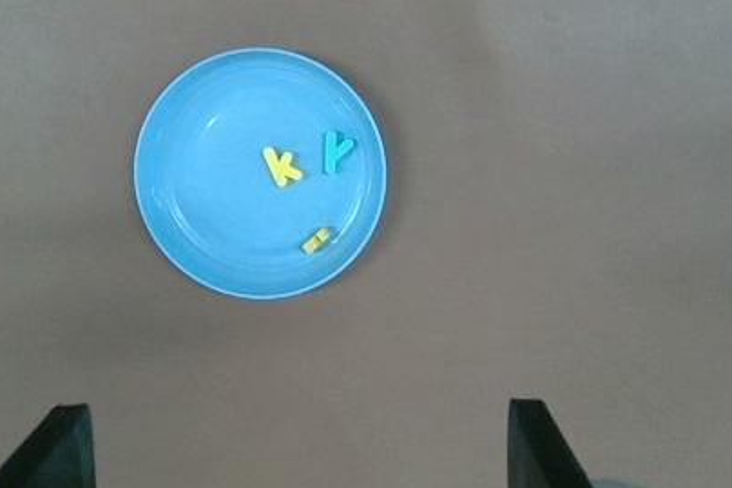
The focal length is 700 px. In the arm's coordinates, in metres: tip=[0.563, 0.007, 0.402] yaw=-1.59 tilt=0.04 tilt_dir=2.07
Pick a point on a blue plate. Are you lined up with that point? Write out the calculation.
Blue plate: pixel (220, 214)
Spot straight below the gripper: (352, 173)
Gap right in the image ≈ -0.108 m
Gap up in the image ≈ -0.032 m
Image right, in the arm's axes = (cos(yaw), sin(yaw)) = (cos(-1.59), sin(-1.59)) = (-0.019, -1.000)
Image up, in the arm's axes = (-sin(yaw), cos(yaw)) = (1.000, -0.019)
Move = gap right × image right + gap up × image up = -0.108 × (-0.019, -1.000) + (-0.032) × (1.000, -0.019) = (-0.030, 0.109) m
Goal = tip + move = (0.563, 0.007) + (-0.030, 0.109) = (0.533, 0.116) m
Distance to move = √((-0.030)² + 0.109²) = 0.113 m
Lined up (within 0.02 m)? 0.113 ≥ 0.02, so no
